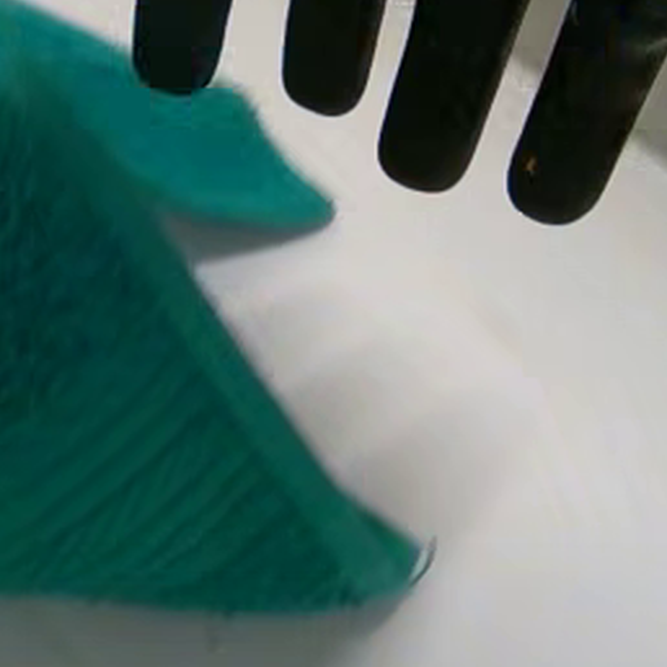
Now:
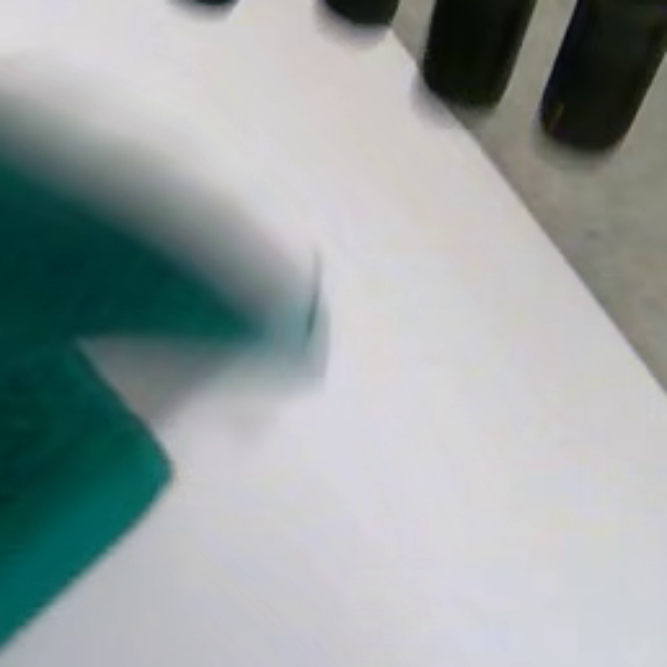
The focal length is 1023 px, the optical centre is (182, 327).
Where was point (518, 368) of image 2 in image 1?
out of view
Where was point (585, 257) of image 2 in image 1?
out of view
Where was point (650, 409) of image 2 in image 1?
out of view
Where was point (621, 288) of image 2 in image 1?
out of view
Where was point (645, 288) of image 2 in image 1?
out of view
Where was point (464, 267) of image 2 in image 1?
out of view
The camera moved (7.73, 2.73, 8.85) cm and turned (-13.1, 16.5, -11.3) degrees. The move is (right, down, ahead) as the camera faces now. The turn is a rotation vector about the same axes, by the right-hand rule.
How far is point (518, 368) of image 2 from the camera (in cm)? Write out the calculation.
In image 1: out of view, so can't triangulate
Estimated depth ~ 42.9 cm
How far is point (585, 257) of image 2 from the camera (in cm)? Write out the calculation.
In image 1: out of view, so can't triangulate
Estimated depth ~ 53.0 cm
